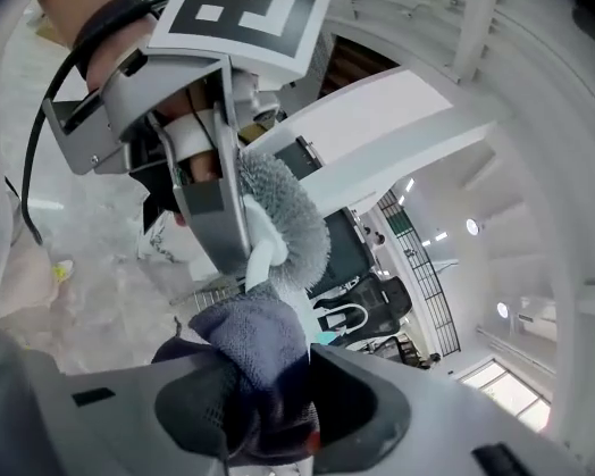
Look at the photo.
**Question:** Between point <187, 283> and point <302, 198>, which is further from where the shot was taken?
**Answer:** point <187, 283>

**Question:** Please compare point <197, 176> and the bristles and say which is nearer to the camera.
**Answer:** point <197, 176>

